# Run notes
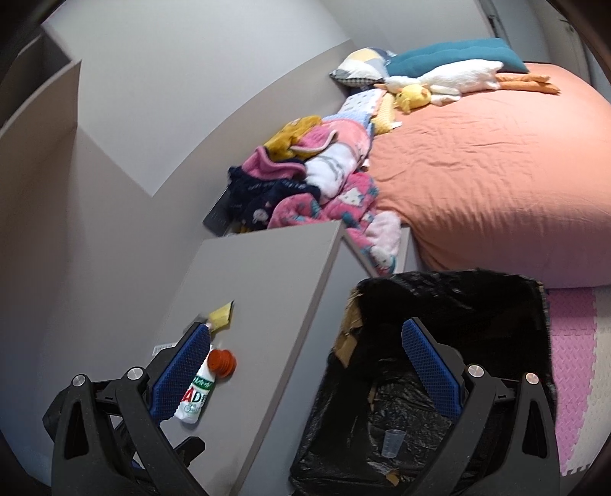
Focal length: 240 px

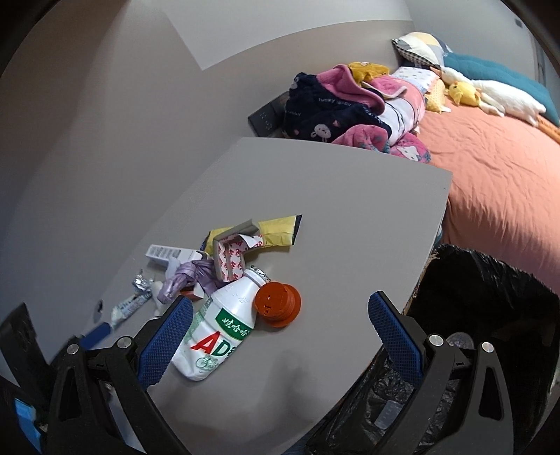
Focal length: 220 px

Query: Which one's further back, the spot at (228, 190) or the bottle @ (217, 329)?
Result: The spot at (228, 190).
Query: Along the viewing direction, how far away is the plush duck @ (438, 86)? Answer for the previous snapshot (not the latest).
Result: 34.0 inches.
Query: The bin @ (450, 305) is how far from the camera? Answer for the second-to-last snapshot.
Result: 12.2 inches.
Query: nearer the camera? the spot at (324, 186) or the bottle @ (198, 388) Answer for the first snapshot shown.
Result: The bottle @ (198, 388).
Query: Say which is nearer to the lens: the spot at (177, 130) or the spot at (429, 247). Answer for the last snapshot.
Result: The spot at (429, 247).
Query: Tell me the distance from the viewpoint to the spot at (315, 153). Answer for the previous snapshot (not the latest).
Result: 28.8 inches.
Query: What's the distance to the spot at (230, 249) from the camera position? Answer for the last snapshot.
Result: 10.2 inches.
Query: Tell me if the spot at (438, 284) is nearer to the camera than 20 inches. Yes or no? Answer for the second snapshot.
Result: Yes.
